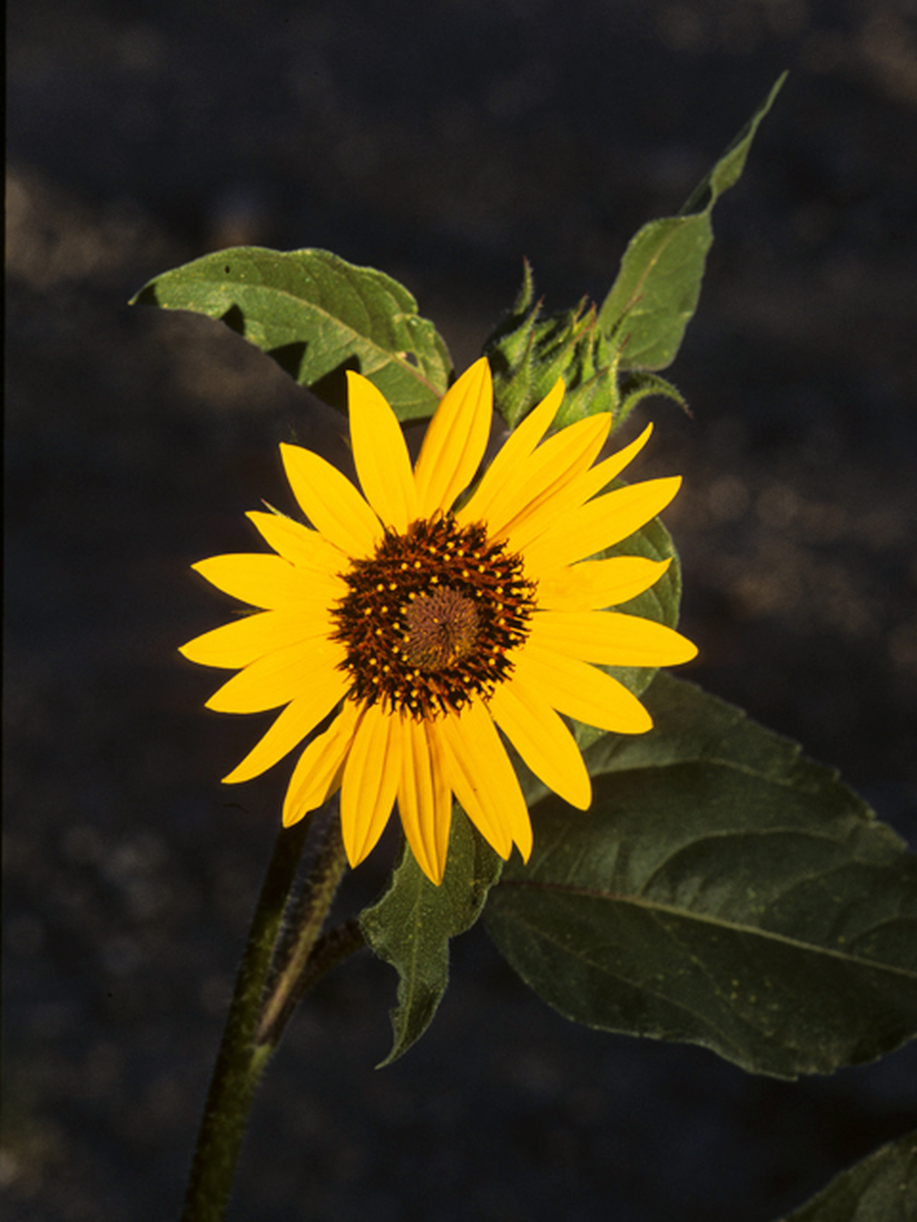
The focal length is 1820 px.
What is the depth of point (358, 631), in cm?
28.7
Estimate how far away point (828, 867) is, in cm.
33.1
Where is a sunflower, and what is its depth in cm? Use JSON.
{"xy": [442, 619], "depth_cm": 30.1}
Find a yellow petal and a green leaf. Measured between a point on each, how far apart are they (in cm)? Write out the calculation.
Yellow petal: at (610, 638), depth ~ 28.1 cm
Green leaf: at (318, 319), depth ~ 28.5 cm
Difference in the image plane ~ 6.7 cm
Depth difference = 28.5 - 28.1 = 0.4 cm
Straight-line distance = sqrt(difference in the image plane**2 + depth difference**2) = sqrt(6.7**2 + 0.4**2) = 6.7 cm
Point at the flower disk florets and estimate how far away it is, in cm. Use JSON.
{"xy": [432, 617], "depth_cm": 30.0}
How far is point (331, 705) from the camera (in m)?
0.284
